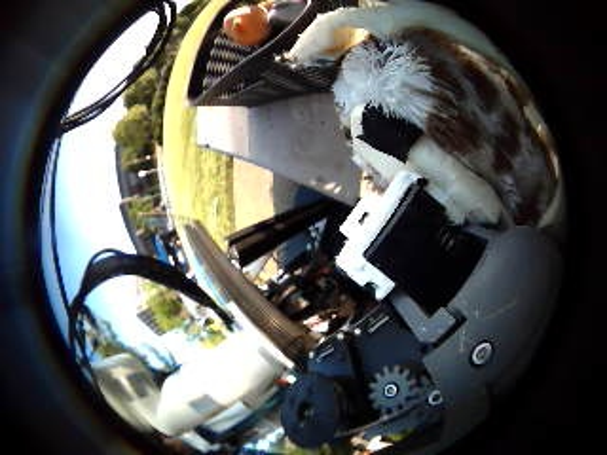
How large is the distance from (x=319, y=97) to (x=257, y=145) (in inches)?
7.35

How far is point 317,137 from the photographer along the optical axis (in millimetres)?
220

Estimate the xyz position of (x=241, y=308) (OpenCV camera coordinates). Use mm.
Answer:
(-89, 124, 184)

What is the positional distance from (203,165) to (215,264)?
7.657 ft

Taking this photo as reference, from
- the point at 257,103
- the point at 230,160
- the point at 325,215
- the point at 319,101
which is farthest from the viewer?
the point at 230,160

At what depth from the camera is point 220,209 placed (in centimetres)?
182.4

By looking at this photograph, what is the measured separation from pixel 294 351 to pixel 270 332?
0.04m

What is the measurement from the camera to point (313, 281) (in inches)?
14.20

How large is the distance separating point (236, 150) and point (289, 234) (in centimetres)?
29.0

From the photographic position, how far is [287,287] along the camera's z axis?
0.37 meters

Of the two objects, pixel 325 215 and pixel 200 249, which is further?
pixel 325 215

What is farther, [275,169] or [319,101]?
[275,169]

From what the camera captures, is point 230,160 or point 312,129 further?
point 230,160

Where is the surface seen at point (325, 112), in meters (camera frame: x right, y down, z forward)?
(0.036, -0.177, 0.193)

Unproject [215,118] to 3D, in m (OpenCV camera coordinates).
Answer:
(-0.303, -0.367, 0.380)

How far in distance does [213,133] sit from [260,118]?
0.947ft

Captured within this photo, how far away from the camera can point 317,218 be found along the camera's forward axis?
402 millimetres

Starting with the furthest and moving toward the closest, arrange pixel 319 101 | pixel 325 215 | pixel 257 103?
pixel 325 215, pixel 257 103, pixel 319 101

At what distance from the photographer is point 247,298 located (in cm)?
19.8

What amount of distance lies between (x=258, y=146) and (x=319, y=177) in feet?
0.58

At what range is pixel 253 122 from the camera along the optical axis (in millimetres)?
290

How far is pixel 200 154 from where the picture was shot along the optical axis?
1872 millimetres

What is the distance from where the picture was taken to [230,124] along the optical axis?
34.3 cm
